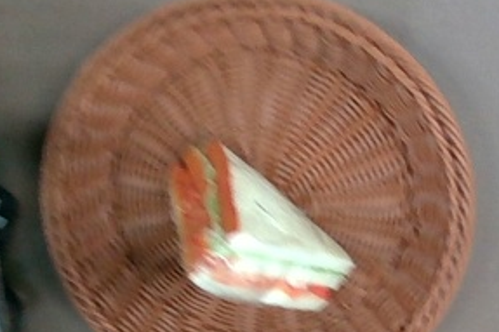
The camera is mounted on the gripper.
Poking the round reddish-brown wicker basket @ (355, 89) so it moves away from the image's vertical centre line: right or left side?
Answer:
Left
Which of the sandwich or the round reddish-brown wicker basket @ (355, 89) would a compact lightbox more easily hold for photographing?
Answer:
The sandwich
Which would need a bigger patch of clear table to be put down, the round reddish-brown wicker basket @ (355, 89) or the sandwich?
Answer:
The round reddish-brown wicker basket
